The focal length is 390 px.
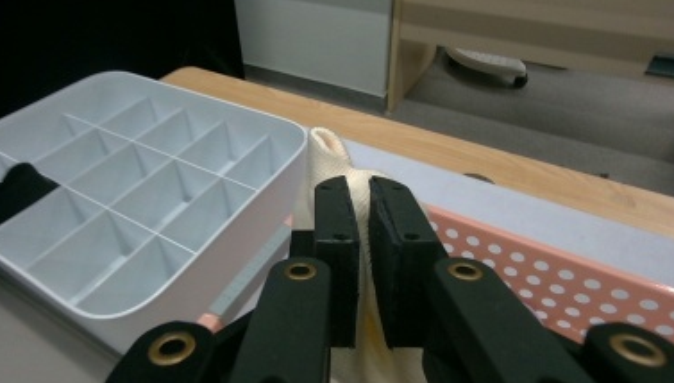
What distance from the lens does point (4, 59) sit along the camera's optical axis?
977 millimetres

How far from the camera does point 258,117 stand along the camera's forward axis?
0.398m

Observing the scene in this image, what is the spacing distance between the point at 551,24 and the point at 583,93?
0.643 meters

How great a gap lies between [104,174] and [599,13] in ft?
4.472

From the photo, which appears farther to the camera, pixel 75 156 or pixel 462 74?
pixel 462 74

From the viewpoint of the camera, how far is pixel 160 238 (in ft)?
0.994

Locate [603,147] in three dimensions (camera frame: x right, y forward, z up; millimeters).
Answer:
(973, 1441, 161)

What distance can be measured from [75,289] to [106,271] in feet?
0.088

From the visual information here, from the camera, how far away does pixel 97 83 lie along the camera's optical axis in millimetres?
463

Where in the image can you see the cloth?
(367,265)

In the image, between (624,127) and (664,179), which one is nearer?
(664,179)

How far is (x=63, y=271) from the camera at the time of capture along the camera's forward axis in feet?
1.007

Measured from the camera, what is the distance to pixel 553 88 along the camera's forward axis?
1759mm

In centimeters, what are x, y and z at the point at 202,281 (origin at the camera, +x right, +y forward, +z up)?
(-9.6, 27.7, -6.5)

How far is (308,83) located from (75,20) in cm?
88.9

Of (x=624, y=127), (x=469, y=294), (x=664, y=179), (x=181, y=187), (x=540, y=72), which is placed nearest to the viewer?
(x=469, y=294)

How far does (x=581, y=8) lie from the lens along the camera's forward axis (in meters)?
1.164

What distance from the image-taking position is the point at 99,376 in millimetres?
276
